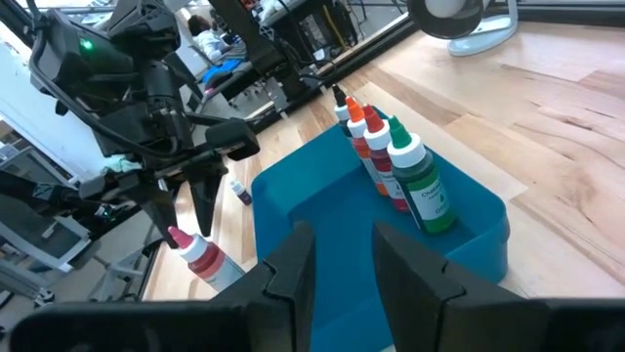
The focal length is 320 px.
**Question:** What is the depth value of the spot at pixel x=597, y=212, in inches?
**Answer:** 9.3

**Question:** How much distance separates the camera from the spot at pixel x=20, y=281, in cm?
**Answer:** 222.1

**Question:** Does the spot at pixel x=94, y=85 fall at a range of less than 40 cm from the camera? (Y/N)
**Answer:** Y

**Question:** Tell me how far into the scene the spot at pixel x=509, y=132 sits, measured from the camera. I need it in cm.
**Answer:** 34.1

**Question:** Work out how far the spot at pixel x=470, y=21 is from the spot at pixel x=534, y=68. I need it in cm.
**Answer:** 12.1

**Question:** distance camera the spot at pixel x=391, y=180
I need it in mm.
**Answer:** 305

